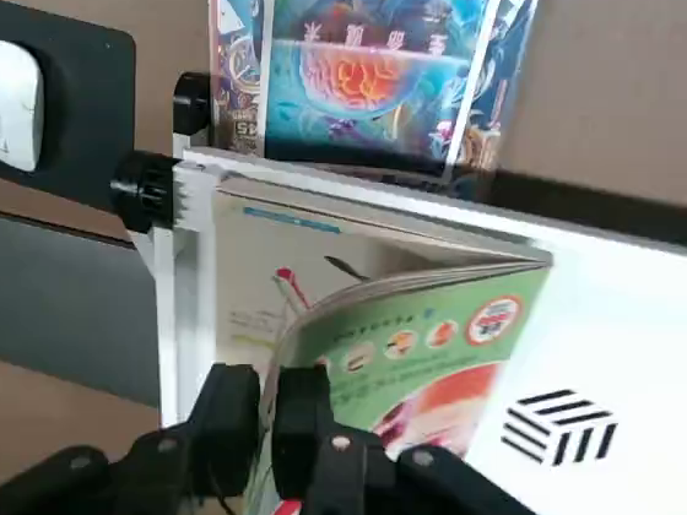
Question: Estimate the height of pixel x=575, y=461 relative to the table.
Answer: It's 11.2 cm up.

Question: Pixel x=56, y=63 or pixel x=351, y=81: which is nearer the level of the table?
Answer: It's pixel x=56, y=63.

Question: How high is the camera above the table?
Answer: The camera is at 35.0 cm.

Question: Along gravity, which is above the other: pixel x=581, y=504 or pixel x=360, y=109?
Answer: Pixel x=581, y=504 is higher.

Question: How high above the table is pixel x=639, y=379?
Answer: Its height is 11.5 cm.

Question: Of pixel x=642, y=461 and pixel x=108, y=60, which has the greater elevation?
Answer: Pixel x=642, y=461 is higher.

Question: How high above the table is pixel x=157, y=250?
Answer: It's 12.8 cm up.

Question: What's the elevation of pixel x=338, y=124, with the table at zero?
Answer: Its height is 2.6 cm.

